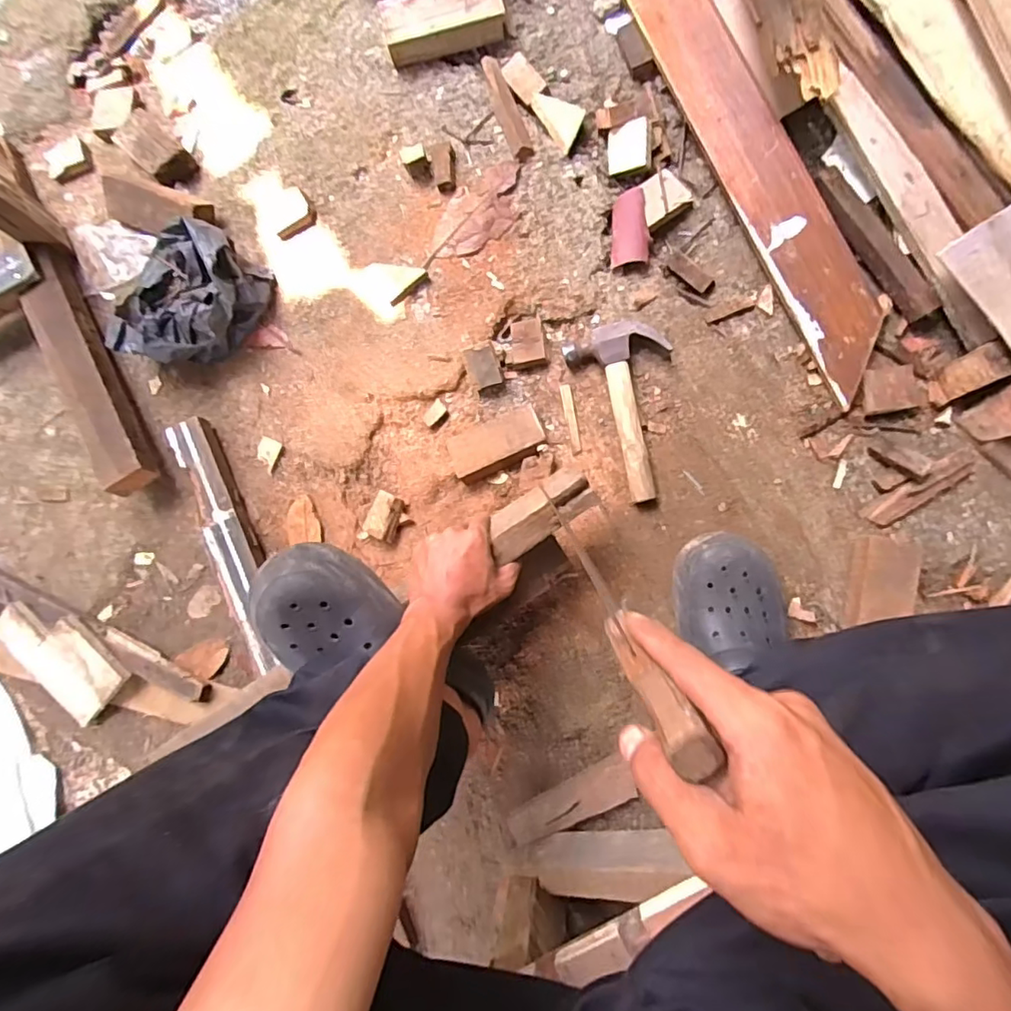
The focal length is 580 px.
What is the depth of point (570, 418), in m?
0.717
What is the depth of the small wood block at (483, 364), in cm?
72.4
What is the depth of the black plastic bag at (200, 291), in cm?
73.2
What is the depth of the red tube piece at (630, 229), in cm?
72.1
